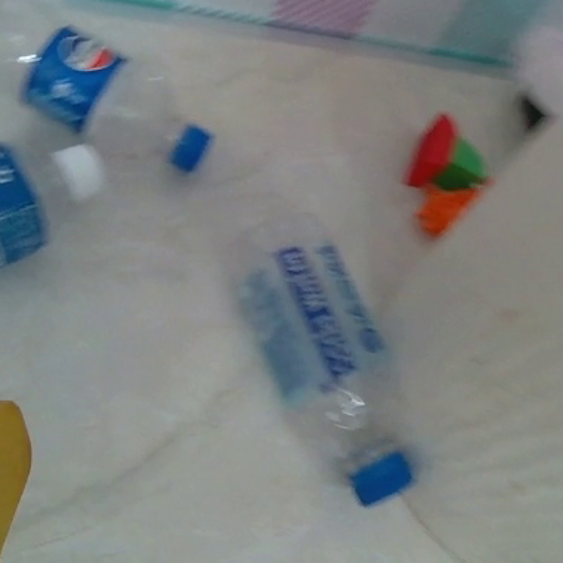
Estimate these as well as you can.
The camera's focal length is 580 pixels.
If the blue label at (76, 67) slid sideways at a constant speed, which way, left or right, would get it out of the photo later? right
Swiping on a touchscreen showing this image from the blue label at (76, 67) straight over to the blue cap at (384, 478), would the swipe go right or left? right
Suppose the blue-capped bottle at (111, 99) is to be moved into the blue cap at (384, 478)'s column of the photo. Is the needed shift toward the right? yes
